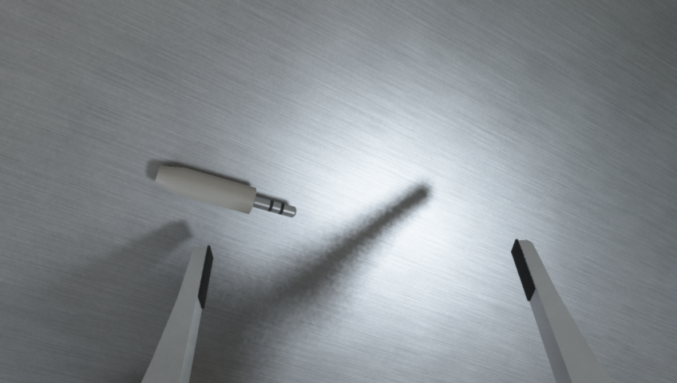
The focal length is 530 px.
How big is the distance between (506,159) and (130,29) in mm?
128

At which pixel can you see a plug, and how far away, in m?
(216, 191), 0.152 m

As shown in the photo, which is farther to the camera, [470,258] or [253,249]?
[470,258]

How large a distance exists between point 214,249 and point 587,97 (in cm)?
14.1

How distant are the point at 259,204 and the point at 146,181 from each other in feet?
0.110

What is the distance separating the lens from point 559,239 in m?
0.199

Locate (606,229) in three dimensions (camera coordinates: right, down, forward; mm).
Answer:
(104, 15, 204)

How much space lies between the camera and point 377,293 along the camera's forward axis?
0.599ft

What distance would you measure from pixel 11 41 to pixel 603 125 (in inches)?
7.59

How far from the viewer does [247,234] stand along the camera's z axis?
0.544 feet

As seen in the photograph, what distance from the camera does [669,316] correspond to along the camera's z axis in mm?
222

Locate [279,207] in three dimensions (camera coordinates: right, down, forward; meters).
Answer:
(-0.018, 0.005, 0.161)

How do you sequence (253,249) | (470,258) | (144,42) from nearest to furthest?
1. (144,42)
2. (253,249)
3. (470,258)

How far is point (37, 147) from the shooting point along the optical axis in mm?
145

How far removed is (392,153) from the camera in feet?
0.569

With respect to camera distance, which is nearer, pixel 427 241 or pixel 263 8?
pixel 263 8

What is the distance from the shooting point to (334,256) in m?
0.175

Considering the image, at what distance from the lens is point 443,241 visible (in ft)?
0.608
